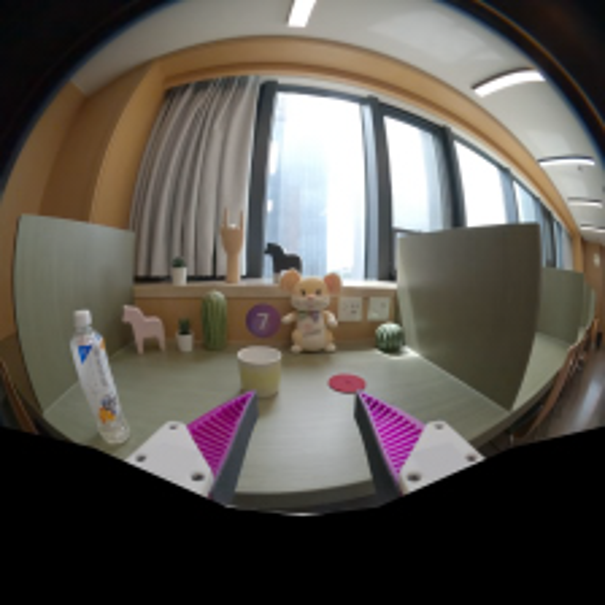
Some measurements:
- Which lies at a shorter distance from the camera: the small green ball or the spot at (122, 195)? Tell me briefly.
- Going with the small green ball.
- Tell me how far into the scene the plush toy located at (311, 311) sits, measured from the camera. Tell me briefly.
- Roughly 0.728 m from the viewpoint.
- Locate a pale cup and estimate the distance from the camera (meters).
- (260, 374), 0.445 m
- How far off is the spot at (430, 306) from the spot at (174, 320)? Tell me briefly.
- Estimated: 0.853 m.
